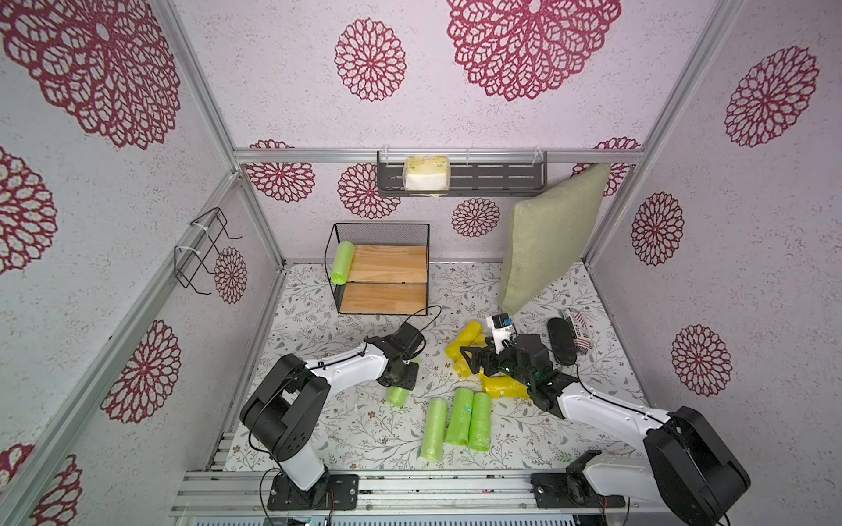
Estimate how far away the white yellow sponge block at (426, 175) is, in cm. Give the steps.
Edge pixels: (426, 154), (426, 196)
Physical size ≈ 11.5 cm
Size in the image = 196 - 154 = 42 px
Focal length ≈ 330 px
Distance = focal length * physical size / size in the image = 330 * 11.5 / 42 = 90.4 cm
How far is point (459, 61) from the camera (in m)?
0.785
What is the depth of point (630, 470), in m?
0.546
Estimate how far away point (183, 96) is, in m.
0.772
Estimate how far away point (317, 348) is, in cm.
100.3
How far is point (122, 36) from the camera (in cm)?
61.2
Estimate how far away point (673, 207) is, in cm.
87.0
